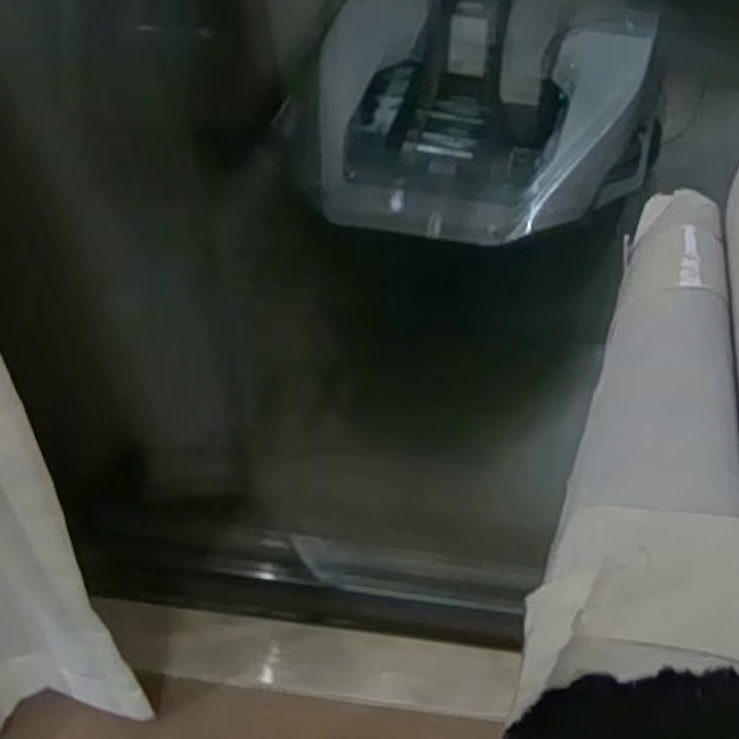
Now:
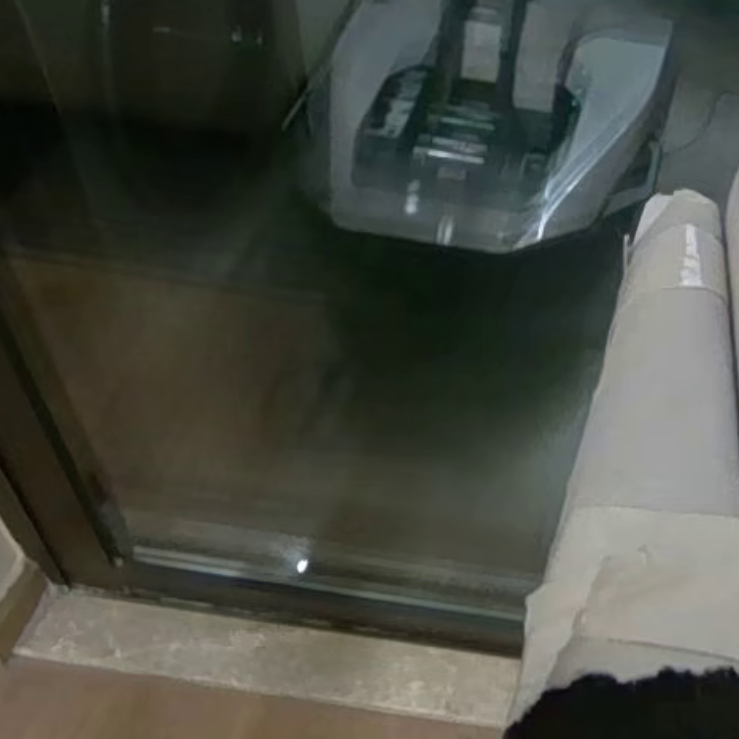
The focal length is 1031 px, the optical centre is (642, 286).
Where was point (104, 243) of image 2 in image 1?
[96, 240]
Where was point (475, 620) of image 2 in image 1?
[471, 614]
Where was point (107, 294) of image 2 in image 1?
[100, 291]
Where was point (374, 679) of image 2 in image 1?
[370, 672]
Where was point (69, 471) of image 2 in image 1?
[66, 467]
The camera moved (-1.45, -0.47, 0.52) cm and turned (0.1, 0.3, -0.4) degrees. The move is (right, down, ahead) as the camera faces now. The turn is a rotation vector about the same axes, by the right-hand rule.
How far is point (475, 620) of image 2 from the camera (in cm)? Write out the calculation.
In image 1: (471, 614)
Lens distortion: small
With the camera's turn undone = (471, 614) rotated by (-0.1, -0.3, 0.4) degrees = (463, 615)
Parallax in x = 463 - 475 = -12 px
Pixels from centre = 463 - 642 = -179 px
Depth = (focal length · move right - pixels from centre · move ahead) / parallax = (1031 · (-1.45) - (-179) · 0.52) / (-12) = (-1494.95 - (-93.08)) / (-12) = -1401.87 / (-12) = 116.8 cm
